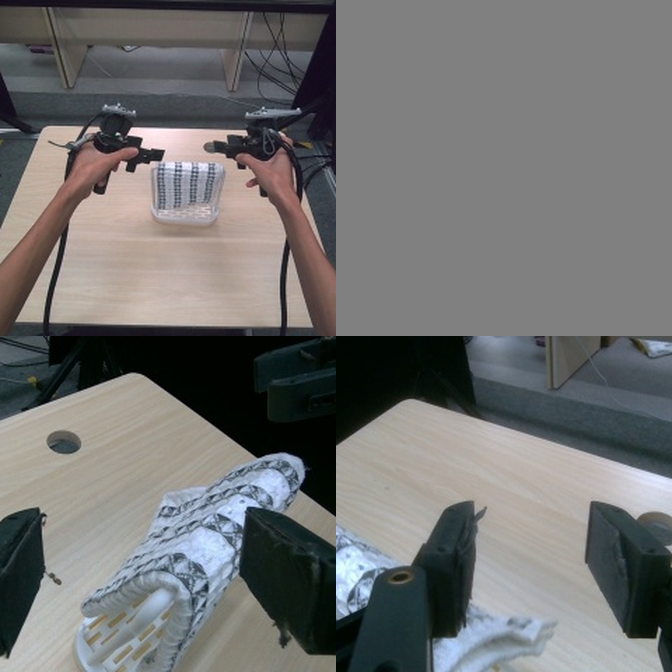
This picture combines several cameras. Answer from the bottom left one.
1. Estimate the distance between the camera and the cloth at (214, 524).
0.154 m.
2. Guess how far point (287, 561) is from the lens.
About 0.080 m.
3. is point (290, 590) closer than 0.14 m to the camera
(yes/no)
yes
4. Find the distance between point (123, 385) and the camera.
Maybe 0.548 m.
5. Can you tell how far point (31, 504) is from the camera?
About 0.342 m.
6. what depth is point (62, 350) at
About 1.327 m from the camera.
